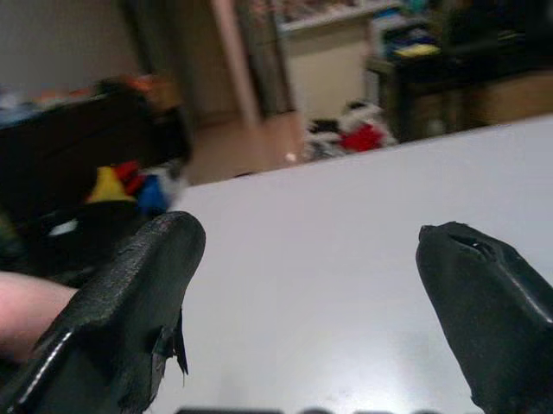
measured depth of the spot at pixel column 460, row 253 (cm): 8.0
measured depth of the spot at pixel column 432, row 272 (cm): 9.3
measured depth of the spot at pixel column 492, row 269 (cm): 7.1
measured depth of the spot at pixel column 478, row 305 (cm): 7.5
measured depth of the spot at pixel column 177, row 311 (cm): 8.4
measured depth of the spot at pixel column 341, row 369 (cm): 26.4
